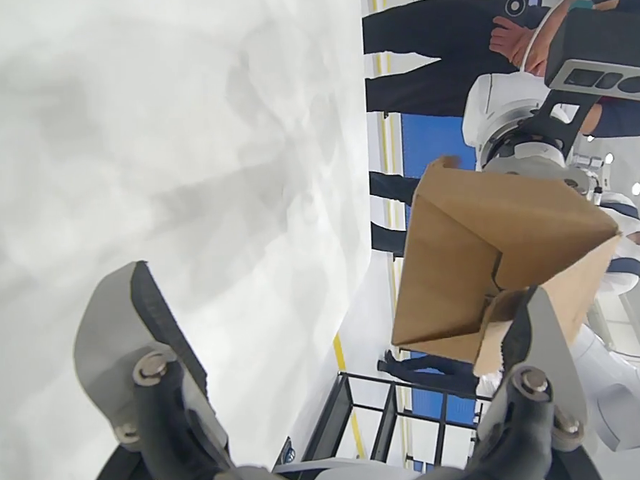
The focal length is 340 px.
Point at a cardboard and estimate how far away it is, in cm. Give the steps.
Pixel: (484, 236)
Edges: (405, 257), (596, 290)
Span in pixels = sqrt((596 - 405)**2 + (290 - 257)**2) = 194 px
True span ~ 8.6 cm
Depth = focal length * true span / span in pixels = 340 * 8.6 / 194 = 15.1 cm
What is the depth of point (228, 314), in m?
0.304
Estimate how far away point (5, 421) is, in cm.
14.3
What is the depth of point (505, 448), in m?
0.069
